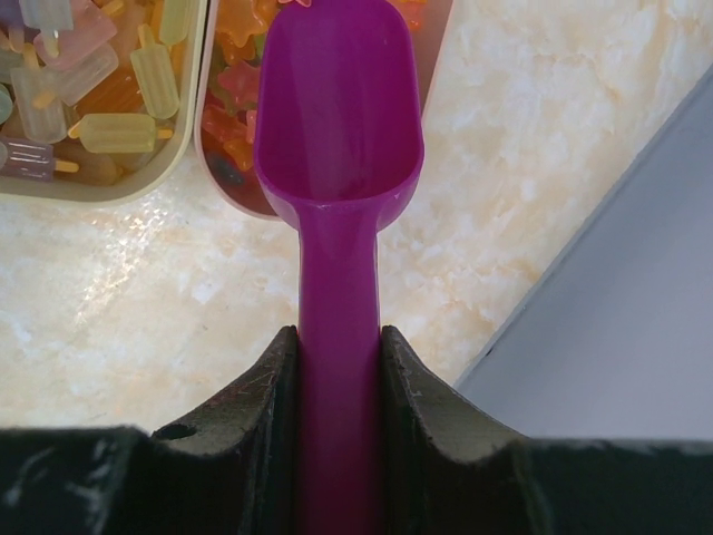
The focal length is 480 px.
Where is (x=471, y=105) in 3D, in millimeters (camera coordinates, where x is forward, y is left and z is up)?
(281, -67, 94)

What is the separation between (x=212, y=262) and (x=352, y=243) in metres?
0.14

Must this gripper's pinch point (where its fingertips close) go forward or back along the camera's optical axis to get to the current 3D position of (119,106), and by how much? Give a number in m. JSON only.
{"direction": "forward", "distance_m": 0.041}

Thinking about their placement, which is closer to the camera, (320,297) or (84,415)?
(320,297)

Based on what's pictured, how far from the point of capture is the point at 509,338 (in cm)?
38.3

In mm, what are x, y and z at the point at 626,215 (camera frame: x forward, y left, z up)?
(381, -215, 41)

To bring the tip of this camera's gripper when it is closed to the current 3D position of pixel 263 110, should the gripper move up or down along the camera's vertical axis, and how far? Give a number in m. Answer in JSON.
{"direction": "up", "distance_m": 0.075}

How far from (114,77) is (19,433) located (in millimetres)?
184

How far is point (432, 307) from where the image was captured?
33.2cm

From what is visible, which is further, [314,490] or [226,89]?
[226,89]

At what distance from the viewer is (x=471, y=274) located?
1.099 ft

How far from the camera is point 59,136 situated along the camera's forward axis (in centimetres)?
18.5

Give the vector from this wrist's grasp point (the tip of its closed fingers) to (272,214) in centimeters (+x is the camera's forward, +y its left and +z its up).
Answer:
(6.5, 3.3, 4.5)

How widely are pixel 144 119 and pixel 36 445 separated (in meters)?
0.19

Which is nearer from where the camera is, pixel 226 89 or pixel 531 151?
pixel 226 89

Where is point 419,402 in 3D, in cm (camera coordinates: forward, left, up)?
(8.8, -1.2, -2.5)

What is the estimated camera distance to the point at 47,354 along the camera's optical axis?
0.783 feet

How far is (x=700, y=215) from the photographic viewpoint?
36.8 centimetres

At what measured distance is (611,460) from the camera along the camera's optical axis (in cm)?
3.3

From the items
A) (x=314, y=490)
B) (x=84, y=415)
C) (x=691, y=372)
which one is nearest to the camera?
(x=314, y=490)

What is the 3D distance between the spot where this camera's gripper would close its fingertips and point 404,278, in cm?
16.8

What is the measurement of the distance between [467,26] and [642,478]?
273mm

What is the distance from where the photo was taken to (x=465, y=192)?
0.998ft

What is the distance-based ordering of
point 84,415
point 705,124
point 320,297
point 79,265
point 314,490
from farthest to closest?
point 705,124 → point 84,415 → point 79,265 → point 320,297 → point 314,490

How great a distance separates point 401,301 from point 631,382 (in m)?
0.18

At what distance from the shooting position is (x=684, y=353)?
332 millimetres

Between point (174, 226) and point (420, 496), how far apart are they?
0.682ft
